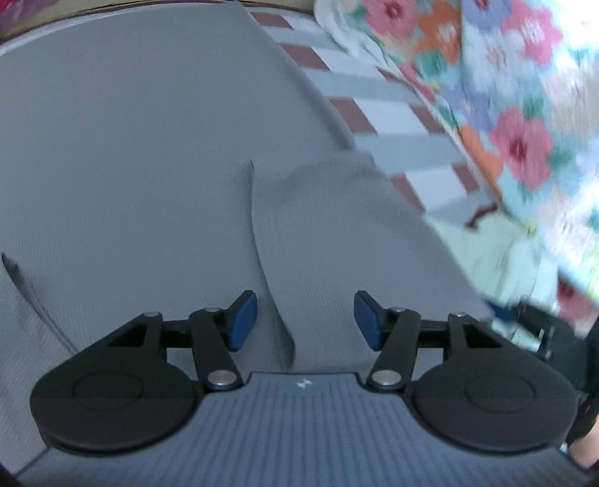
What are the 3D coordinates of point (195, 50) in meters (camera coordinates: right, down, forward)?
(-0.141, -0.240, 0.289)

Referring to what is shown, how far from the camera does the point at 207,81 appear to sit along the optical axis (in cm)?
27.0

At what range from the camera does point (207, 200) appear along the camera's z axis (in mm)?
209

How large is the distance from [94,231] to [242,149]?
0.15m

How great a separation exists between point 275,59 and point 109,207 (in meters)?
0.30

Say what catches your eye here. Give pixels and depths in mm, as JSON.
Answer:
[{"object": "grey knit garment", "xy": [149, 168], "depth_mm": 199}]

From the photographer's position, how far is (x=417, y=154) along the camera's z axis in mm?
382

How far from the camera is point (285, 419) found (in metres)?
0.05

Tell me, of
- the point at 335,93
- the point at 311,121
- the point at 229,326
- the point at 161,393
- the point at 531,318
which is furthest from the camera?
the point at 335,93

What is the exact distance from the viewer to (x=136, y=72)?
23.4 cm

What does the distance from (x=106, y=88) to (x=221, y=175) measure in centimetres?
17.5

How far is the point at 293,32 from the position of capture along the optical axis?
40.7 centimetres

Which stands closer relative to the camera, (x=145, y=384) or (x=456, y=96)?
(x=145, y=384)

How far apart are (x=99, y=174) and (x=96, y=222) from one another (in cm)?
4.5

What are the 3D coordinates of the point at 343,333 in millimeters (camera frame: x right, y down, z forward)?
(26, 65, 175)

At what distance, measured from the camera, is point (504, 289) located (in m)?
0.27

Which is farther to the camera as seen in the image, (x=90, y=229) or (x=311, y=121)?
(x=311, y=121)

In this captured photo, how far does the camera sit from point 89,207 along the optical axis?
16.3cm
